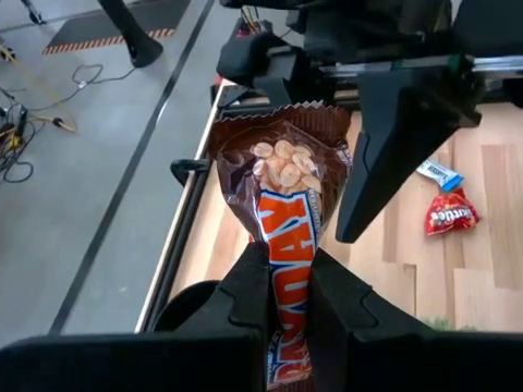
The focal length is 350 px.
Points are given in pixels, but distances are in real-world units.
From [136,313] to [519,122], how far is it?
148.4 centimetres

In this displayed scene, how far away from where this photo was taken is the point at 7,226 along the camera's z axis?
2098 millimetres

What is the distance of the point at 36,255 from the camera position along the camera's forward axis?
190.1 cm

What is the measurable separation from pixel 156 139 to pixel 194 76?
528mm

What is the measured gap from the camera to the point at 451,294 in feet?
1.446

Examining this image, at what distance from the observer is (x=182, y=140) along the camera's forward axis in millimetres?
2014

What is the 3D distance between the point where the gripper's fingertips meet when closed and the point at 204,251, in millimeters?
489

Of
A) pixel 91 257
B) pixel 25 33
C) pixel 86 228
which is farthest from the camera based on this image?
pixel 25 33

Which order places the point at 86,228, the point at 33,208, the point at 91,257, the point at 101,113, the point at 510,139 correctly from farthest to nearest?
the point at 101,113 > the point at 33,208 > the point at 86,228 > the point at 91,257 > the point at 510,139

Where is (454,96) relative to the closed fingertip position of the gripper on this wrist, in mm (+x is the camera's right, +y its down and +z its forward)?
(66, -58, 26)

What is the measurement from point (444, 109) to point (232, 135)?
97 millimetres

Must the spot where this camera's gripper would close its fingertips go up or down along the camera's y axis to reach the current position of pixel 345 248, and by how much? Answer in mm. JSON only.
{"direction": "down", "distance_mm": 56}

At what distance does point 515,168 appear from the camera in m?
0.497

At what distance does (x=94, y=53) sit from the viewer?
288.2 centimetres

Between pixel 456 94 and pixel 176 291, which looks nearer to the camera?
pixel 456 94

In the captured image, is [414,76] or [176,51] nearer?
[414,76]

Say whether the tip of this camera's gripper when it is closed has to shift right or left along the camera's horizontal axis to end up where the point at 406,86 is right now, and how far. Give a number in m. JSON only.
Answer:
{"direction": "right", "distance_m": 0.046}

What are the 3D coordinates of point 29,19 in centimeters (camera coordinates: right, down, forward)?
(-247.0, -186.7, 365.8)

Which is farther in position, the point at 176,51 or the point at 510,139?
the point at 176,51

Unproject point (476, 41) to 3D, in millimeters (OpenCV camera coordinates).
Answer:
(70, -50, 116)

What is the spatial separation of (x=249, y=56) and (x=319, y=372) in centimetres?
17.0

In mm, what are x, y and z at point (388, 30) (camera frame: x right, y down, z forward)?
(52, -68, 147)

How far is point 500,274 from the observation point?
436mm

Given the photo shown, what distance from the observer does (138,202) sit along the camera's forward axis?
6.114 ft

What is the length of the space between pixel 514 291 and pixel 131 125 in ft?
7.300

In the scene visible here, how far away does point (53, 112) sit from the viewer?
8.529ft

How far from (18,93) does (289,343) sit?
361.4cm
